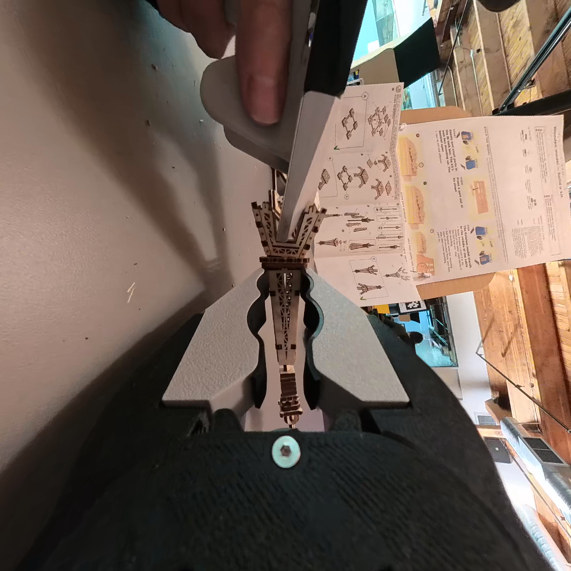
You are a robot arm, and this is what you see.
Straight-line distance, the surface at 530,49 to the surface at 394,213? Answer: 595.5 centimetres
Say the depth of the surface at 532,280. Answer: 437.5 centimetres
I'm checking: the surface at 442,459 further than 2 centimetres from the camera? (Y/N) Answer: Y
Depth-wise, the surface at 530,49 or the surface at 465,145: which comes first? Answer: The surface at 465,145
